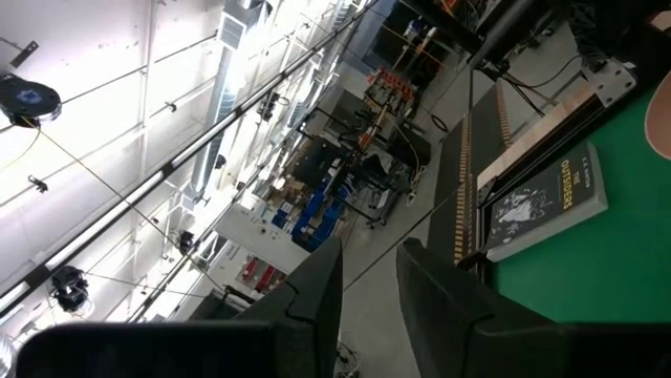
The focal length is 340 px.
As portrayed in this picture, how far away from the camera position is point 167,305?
4837mm

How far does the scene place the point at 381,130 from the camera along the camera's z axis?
16.536 ft

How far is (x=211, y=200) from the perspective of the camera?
17.333 ft

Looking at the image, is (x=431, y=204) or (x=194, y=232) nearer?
(x=431, y=204)

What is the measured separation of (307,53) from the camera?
16.956 feet

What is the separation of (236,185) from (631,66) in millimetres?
5237

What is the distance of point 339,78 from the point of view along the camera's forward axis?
17.185 feet

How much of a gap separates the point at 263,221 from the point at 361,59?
2.94 m

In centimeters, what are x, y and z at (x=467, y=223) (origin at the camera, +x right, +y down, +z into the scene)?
(103.1, 24.4, 271.4)

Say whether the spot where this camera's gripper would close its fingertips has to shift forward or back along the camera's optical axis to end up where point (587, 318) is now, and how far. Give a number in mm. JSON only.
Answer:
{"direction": "forward", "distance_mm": 285}

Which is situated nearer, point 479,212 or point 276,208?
point 479,212

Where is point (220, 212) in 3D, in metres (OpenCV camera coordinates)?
(-1.835, 0.312, 5.295)

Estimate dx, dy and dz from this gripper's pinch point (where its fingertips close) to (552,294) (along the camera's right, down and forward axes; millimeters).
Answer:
(282, 120, 350)

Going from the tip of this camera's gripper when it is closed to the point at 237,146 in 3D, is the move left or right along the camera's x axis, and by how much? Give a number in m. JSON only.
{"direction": "left", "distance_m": 1.576}

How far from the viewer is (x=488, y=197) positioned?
0.73 meters

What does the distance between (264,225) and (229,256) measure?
2.370 ft

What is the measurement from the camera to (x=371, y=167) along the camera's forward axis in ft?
16.55

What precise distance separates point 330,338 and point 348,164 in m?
4.88

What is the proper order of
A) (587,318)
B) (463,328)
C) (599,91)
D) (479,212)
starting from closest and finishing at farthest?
1. (463,328)
2. (587,318)
3. (599,91)
4. (479,212)

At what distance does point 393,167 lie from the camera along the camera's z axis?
513.3 centimetres

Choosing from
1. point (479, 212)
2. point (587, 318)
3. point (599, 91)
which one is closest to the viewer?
point (587, 318)

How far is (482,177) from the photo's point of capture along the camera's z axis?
0.86 meters

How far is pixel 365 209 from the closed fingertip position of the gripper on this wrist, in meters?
5.45

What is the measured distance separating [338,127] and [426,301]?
5.13m

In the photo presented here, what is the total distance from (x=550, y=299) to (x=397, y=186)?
4.56 metres

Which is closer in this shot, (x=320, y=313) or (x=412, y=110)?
(x=320, y=313)

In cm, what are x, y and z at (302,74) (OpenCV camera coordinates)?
(-55.1, -182.3, 522.1)
